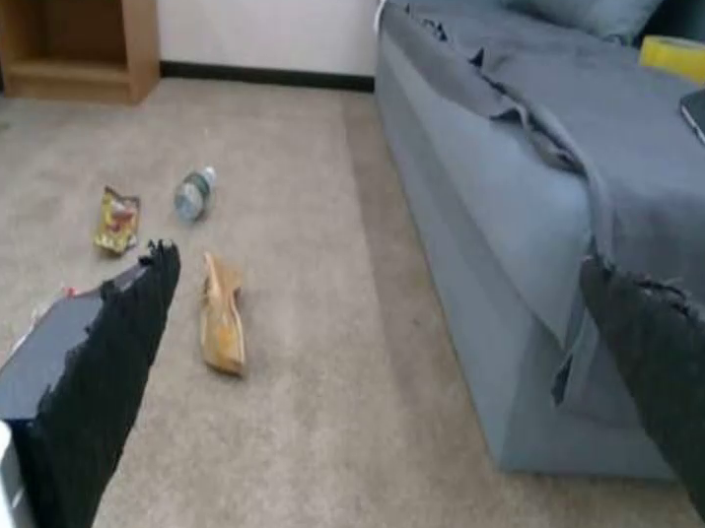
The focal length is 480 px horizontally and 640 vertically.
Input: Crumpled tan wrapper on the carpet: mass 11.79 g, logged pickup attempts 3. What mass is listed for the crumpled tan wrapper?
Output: The tan wrapper's listed mass is 11.79 g.
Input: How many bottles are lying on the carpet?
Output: There is one bottle on the carpet.
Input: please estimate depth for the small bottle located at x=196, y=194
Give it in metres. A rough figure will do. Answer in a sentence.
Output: The small bottle located at x=196, y=194 appears at a camera distance of 0.98 meters.
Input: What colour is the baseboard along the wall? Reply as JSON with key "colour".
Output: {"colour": "black"}
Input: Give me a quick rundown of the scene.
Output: A gripper with rough black jaws is looking over a beige carpeted room. Some litter lies on the floor, including a clear bottle, a colourful packet and a crumpled tan wrapper. A grey-blue sofa or bed with a dark grey cover runs along the right, and part of a wooden shelf unit shows at the top left.
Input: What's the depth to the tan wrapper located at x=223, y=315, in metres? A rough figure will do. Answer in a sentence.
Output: From the lens, the tan wrapper located at x=223, y=315 is about 0.69 meters away.
